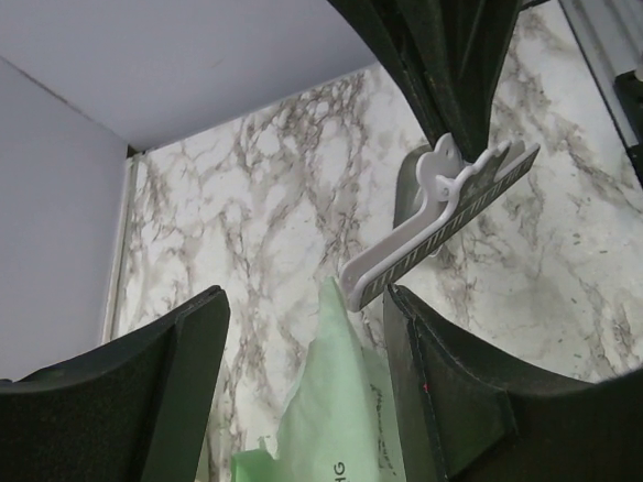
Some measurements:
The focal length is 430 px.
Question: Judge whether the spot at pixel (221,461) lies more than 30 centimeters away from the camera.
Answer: yes

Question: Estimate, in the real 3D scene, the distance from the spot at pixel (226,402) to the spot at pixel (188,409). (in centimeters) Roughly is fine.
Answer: 47

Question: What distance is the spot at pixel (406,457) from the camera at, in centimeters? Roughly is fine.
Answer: 11

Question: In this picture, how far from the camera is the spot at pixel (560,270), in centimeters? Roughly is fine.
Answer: 44

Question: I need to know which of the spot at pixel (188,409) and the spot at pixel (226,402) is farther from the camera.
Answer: spot at pixel (226,402)

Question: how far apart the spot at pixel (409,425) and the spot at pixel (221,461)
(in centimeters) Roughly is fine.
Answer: 48

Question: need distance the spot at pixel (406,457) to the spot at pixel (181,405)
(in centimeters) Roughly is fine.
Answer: 6

